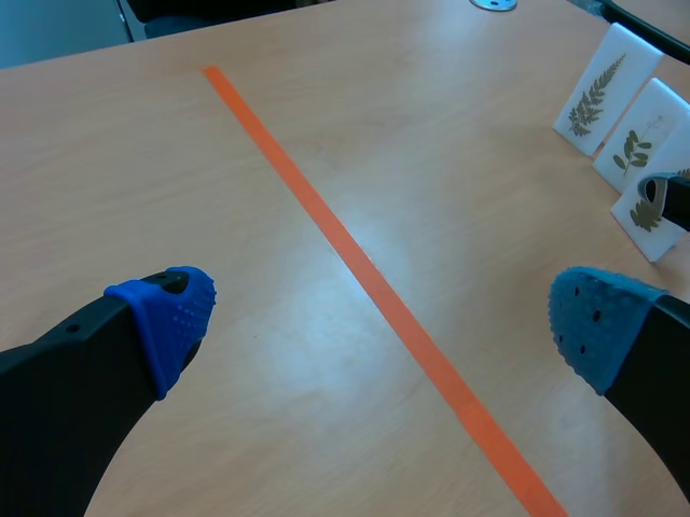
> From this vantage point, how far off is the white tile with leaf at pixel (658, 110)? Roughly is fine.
0.35 m
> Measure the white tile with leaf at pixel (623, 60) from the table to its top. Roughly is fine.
0.10 m
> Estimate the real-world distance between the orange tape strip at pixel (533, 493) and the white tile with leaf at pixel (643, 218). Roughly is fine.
0.25 m
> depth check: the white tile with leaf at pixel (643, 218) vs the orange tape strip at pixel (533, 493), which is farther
the white tile with leaf
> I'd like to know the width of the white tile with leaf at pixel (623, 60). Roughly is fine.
0.05 m
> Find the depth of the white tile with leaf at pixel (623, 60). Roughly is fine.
0.38 m
